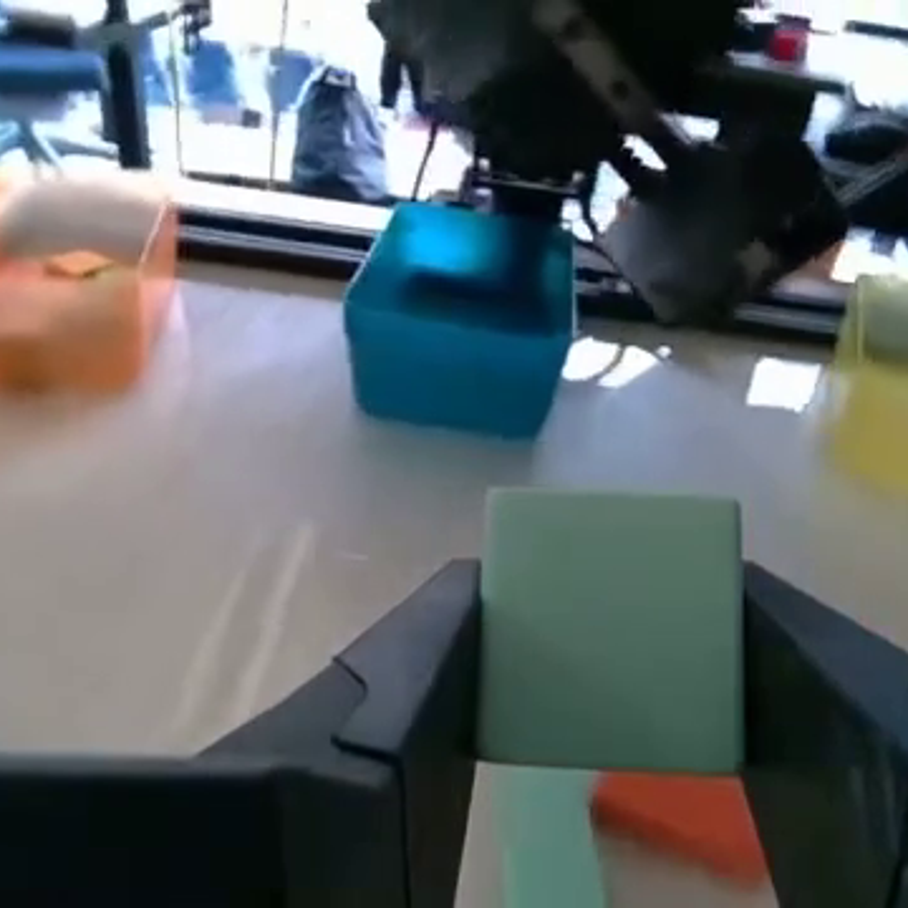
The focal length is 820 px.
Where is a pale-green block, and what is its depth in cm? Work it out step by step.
Location: (611, 662)
Edge pixels: (608, 768), (616, 493)
Size in the image = √((616 − 608)² + (768 − 493)²) = 275 px
True size ≈ 2.8 cm
Distance from the camera = focal length × true size / size in the image = 820 × 2.8 / 275 = 8.3 cm
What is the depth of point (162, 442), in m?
0.42
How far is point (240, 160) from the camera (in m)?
2.83
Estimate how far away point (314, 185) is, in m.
2.67
